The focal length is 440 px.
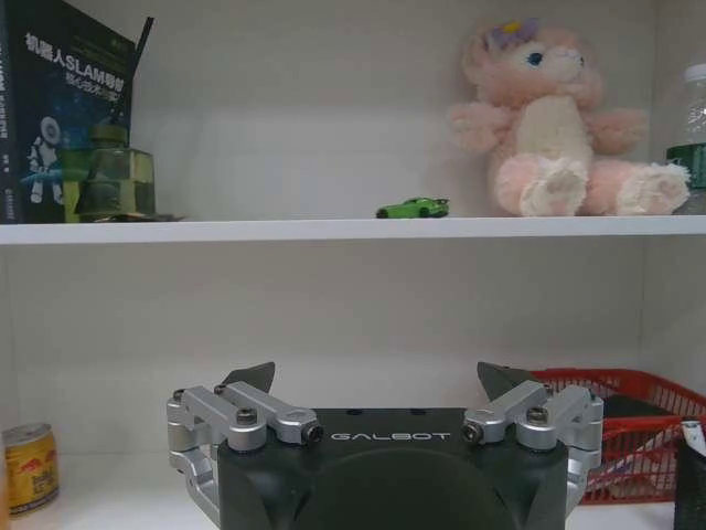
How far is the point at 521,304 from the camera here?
0.662 meters

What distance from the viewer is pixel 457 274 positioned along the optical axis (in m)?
0.655

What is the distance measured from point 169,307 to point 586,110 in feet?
2.088

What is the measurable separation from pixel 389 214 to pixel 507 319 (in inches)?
11.83

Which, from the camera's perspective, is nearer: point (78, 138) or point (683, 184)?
point (683, 184)

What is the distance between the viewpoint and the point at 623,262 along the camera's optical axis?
0.662m

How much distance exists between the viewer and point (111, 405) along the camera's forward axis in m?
0.655

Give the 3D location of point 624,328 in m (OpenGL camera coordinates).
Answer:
(0.422, -0.089, -0.673)

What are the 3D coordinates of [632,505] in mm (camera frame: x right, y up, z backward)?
(335, -281, -519)

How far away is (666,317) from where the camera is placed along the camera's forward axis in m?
0.619

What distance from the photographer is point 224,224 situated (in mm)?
403

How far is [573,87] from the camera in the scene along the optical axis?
0.527m

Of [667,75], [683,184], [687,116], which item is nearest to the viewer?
[683,184]

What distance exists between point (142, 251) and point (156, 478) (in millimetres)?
318

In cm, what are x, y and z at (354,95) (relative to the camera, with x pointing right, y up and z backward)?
(0.0, 25.3, -62.4)

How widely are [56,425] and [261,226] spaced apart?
0.522 m

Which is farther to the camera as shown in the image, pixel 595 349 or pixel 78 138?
pixel 595 349

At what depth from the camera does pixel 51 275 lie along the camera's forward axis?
0.633 metres

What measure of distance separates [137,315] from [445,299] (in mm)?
460

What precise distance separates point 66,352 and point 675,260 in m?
0.890

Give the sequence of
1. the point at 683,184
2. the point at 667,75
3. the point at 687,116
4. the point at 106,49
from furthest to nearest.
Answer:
1. the point at 667,75
2. the point at 106,49
3. the point at 687,116
4. the point at 683,184

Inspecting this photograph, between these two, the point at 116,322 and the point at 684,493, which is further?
the point at 116,322

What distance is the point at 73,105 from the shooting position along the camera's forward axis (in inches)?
20.15
